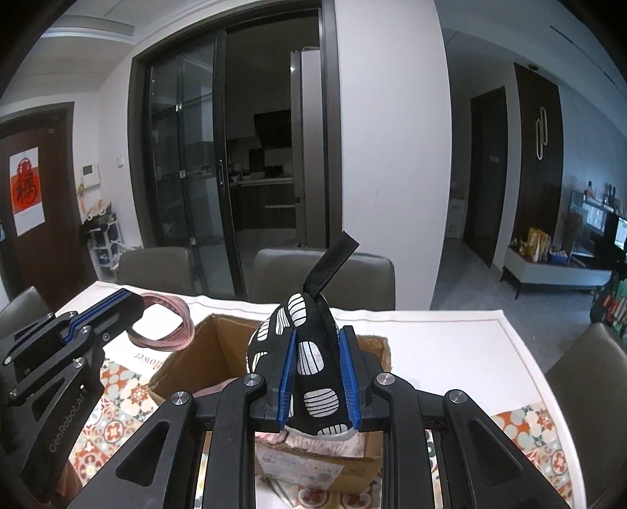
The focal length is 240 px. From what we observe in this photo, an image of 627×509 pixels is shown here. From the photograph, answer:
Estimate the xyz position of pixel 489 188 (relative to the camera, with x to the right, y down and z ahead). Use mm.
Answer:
(2033, -953, 2198)

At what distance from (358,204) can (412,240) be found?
0.365 metres

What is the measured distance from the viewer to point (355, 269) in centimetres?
56.3

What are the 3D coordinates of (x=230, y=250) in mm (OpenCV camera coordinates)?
(-596, -133, 1584)

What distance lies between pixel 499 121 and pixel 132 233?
3734 mm

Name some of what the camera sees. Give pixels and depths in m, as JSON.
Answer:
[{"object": "cardboard box", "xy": [212, 349], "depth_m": 0.297}, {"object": "spotted pouch", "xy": [310, 352], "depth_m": 0.106}, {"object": "worktop", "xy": [439, 345], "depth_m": 0.424}]

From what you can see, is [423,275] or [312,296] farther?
[423,275]

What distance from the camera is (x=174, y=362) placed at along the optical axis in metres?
0.225

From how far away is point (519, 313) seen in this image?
1498 millimetres

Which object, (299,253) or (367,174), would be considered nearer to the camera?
(299,253)

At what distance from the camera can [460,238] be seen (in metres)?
3.064

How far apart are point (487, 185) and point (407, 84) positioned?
208.9cm

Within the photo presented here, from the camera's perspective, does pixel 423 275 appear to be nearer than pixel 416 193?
No

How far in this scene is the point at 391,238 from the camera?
1284 millimetres

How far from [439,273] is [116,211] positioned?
3.050m

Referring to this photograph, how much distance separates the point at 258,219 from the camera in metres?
3.343

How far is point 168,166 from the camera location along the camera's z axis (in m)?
1.394

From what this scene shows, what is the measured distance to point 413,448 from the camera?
4.6 cm
